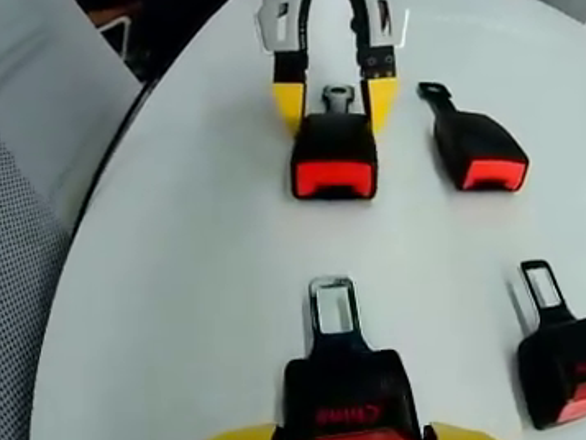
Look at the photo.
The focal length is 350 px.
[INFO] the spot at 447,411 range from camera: 4.8 in
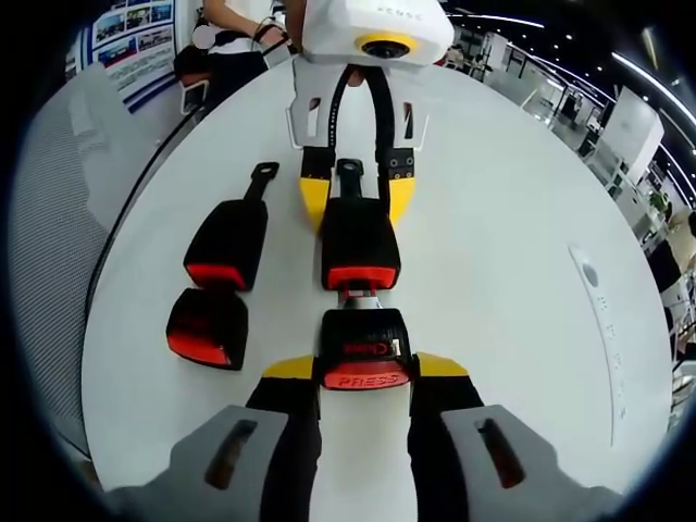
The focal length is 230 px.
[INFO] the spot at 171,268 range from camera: 5.9 in
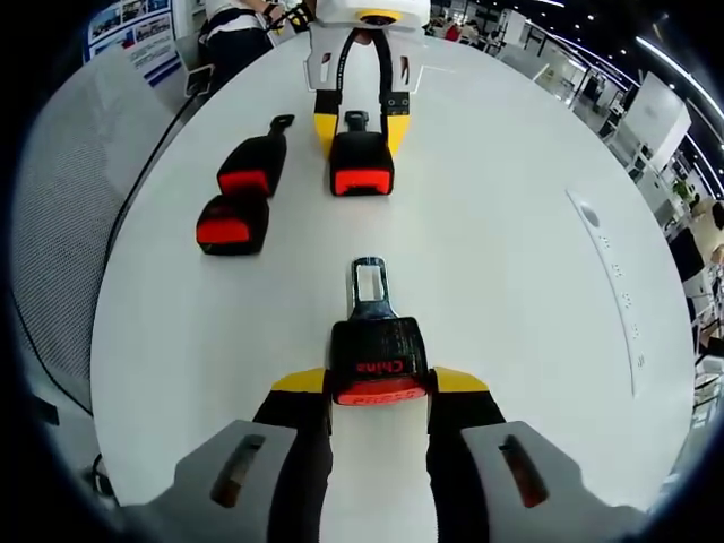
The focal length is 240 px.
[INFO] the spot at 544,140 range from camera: 12.3 in
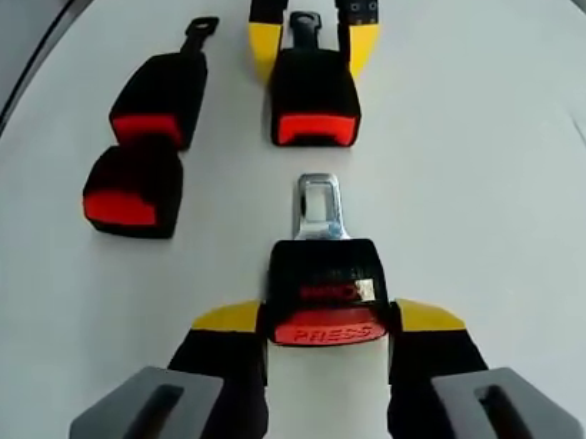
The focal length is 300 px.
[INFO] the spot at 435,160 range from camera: 7.0 in
